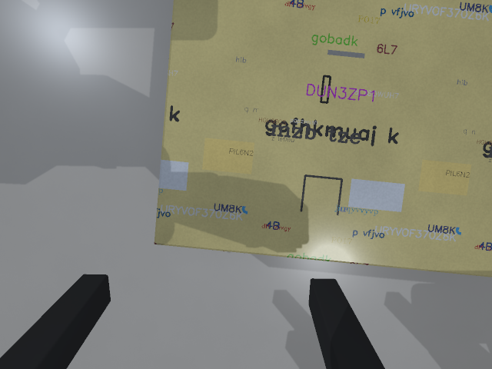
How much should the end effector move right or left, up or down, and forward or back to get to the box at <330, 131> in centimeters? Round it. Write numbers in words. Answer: right four centimetres; up four centimetres; forward four centimetres
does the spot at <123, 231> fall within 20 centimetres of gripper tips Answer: yep
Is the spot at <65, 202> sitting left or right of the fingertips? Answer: left
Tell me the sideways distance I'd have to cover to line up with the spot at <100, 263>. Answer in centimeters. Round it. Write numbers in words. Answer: left eight centimetres
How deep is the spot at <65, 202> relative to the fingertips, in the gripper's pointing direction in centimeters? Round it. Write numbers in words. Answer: eleven centimetres
